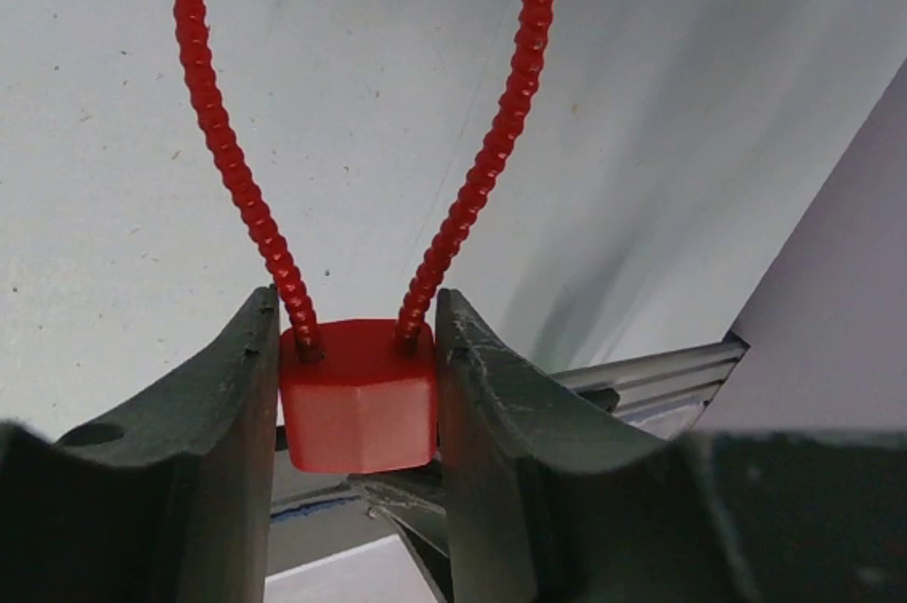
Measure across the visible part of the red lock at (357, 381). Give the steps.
True span ≈ 3.2 cm
Edges: (357, 319), (357, 472)
Apparent span = 472 - 319 = 153 px
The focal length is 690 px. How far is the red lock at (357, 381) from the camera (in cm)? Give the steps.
Depth = focal length * true span / apparent span = 690 * 3.2 / 153 = 14.4 cm
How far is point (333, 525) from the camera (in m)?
0.451
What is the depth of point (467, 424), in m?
0.102
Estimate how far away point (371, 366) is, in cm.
14.1
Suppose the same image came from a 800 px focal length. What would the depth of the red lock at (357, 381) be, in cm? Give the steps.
Depth = focal length * true span / apparent span = 800 * 3.2 / 153 = 16.7 cm
